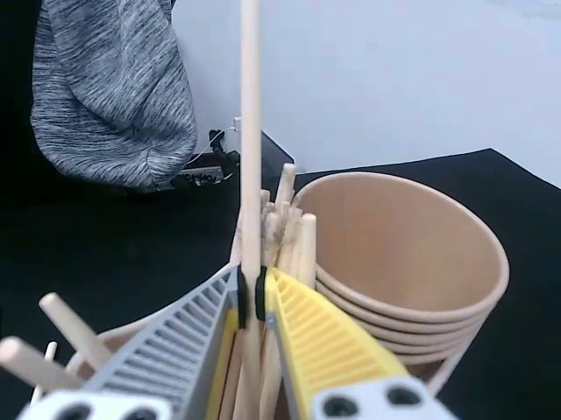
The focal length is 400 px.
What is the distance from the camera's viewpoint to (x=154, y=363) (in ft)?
0.28

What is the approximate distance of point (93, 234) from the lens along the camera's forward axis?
0.36 m

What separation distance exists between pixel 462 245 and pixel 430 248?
0.02 metres

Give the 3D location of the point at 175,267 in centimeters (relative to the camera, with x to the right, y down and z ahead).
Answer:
(-8.1, 5.3, 33.8)

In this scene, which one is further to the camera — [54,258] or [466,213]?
[54,258]

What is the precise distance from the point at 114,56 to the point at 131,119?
0.205ft

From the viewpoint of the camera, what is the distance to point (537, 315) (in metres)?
0.36

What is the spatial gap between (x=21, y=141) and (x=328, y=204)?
40.0 centimetres

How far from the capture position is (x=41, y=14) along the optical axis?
1.258 ft

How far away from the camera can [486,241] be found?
0.15 meters

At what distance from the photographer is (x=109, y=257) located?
13.25 inches

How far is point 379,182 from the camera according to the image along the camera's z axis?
17.5 centimetres

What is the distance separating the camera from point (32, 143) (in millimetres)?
440

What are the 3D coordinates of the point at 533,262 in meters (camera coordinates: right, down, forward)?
(0.278, 0.062, 0.423)

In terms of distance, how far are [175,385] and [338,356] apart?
1.38 inches

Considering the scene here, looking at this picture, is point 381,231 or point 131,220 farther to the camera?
point 131,220

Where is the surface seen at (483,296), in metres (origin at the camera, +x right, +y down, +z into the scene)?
(0.073, 0.031, 0.137)

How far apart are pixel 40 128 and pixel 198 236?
20.2cm

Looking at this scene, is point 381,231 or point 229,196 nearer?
point 381,231

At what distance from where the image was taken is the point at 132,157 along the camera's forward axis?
403 mm
